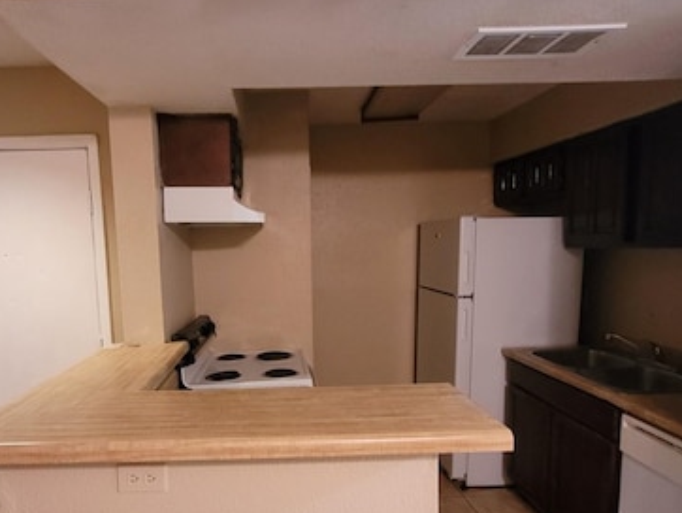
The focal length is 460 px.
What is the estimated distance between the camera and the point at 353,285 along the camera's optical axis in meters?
3.73

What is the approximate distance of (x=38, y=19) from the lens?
1.12m

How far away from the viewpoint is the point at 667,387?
8.20 feet

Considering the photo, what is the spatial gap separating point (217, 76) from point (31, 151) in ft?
4.45

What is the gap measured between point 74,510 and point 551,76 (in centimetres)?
199

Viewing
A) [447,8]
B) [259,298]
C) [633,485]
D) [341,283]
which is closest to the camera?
[447,8]

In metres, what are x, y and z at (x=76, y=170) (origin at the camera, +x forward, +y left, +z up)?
(2.29, 1.39, 0.44)

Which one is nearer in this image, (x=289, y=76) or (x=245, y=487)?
(x=245, y=487)

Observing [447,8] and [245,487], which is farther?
[447,8]

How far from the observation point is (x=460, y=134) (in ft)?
12.6

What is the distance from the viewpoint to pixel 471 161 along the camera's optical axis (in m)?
3.85

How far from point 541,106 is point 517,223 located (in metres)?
0.81

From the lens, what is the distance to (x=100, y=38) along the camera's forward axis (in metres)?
1.26

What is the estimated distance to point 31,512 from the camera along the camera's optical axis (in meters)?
0.98

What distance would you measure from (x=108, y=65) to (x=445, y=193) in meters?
2.81

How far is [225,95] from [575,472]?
2.40m

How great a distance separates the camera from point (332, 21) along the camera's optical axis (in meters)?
1.26

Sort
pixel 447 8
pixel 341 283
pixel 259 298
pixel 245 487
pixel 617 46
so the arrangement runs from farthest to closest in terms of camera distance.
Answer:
pixel 341 283
pixel 259 298
pixel 617 46
pixel 447 8
pixel 245 487

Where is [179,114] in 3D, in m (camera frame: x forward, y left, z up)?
(2.04, 0.74, 0.62)

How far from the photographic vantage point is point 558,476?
2520 millimetres

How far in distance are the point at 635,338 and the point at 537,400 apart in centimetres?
67

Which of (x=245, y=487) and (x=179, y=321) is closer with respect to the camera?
(x=245, y=487)

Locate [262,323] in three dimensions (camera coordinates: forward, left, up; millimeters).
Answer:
(2709, 492, -413)
